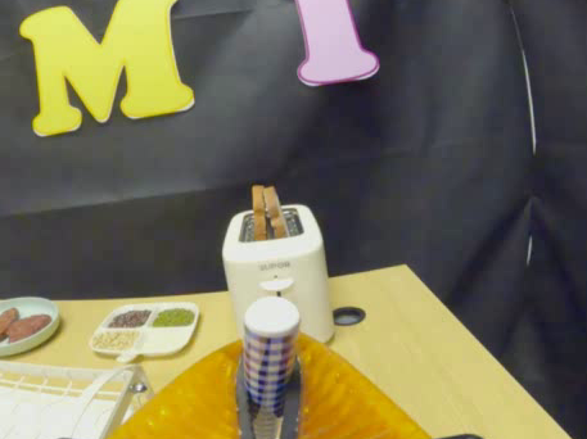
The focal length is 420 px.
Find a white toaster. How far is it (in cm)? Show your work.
Pixel: (283, 262)
Endpoints: (227, 283), (327, 270)
Apparent span = sqrt((327 - 227)^2 + (283 - 270)^2) = 101 px
True span: about 11.9 cm
Depth = focal length * true span / apparent span = 420 * 11.9 / 101 = 49.5 cm
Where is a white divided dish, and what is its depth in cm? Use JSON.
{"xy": [157, 343], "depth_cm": 52.8}
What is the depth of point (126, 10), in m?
0.76
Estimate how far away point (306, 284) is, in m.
0.47
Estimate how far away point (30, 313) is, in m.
0.64
